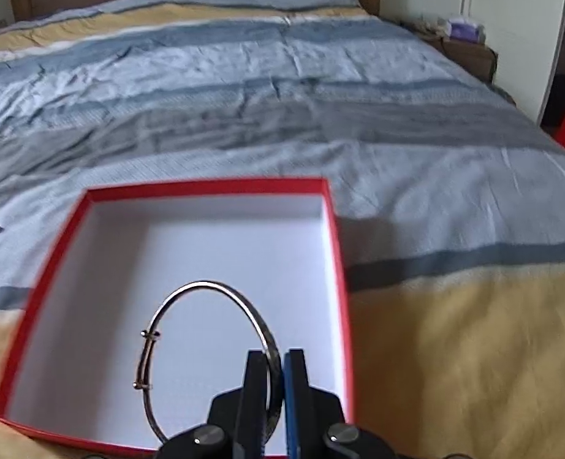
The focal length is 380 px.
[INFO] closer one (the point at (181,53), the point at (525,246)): The point at (525,246)
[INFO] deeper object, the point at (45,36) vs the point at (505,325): The point at (45,36)
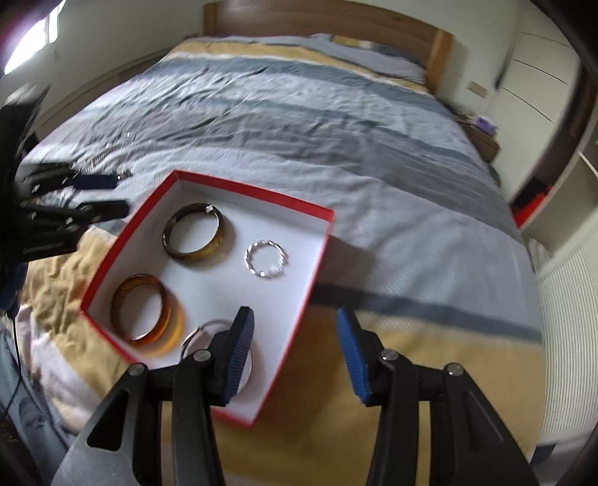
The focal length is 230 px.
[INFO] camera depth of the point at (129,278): 19.8 cm
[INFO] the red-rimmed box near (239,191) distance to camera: 24.2 cm
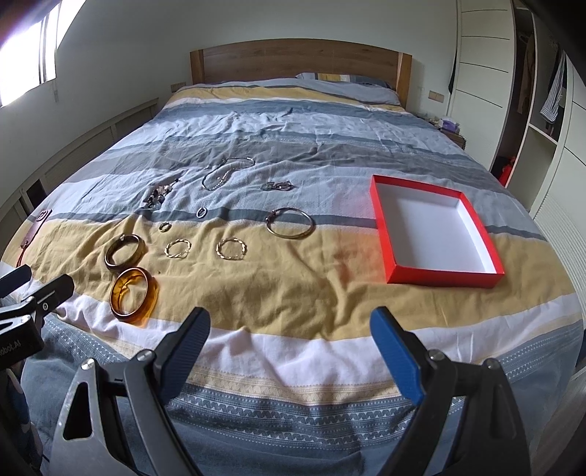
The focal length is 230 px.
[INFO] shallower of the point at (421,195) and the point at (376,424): The point at (376,424)
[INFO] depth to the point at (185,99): 114.5 cm
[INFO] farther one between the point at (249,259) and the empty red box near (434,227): The empty red box near (434,227)
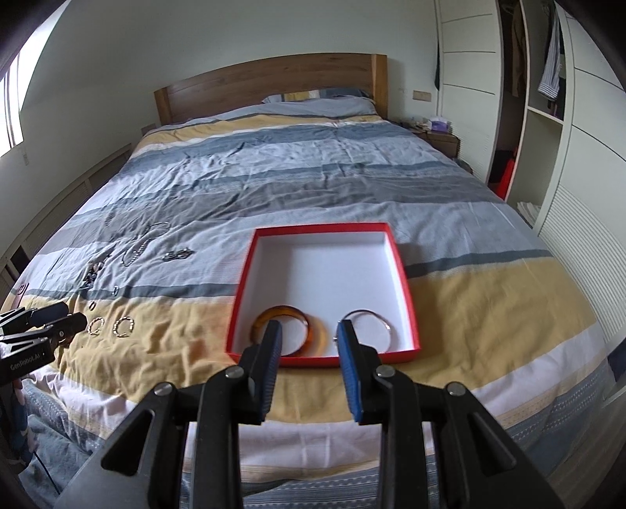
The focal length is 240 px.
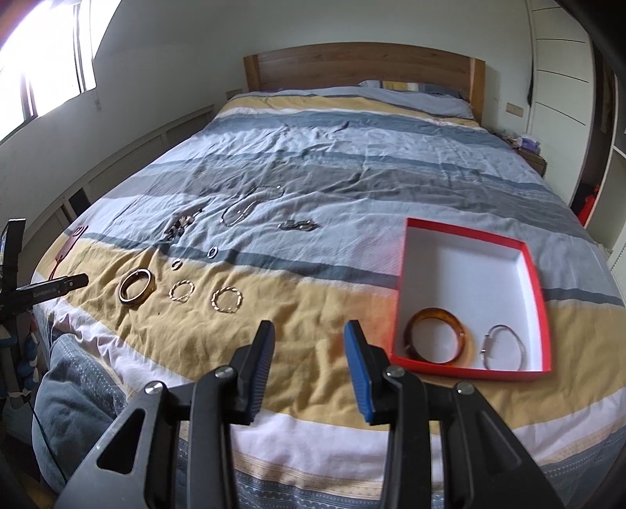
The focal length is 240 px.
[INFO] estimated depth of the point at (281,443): 17.0 cm
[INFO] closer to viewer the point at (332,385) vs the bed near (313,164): The point at (332,385)
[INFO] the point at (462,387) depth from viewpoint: 6.3 cm
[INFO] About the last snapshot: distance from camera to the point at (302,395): 21.1 cm
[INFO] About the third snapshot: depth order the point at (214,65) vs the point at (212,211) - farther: The point at (214,65)
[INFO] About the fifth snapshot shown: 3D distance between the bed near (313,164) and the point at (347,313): 43.4 cm
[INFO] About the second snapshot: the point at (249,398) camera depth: 16.1 cm
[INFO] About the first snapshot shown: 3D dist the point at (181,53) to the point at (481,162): 69.5 cm
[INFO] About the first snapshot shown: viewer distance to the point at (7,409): 16.1 cm
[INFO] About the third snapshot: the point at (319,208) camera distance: 36.0 cm
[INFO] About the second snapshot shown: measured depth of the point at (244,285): 21.5 cm
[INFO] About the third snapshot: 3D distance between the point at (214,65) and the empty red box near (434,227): 202.2 cm
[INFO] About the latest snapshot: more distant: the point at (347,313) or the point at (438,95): The point at (438,95)
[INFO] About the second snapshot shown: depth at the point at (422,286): 21.8 cm
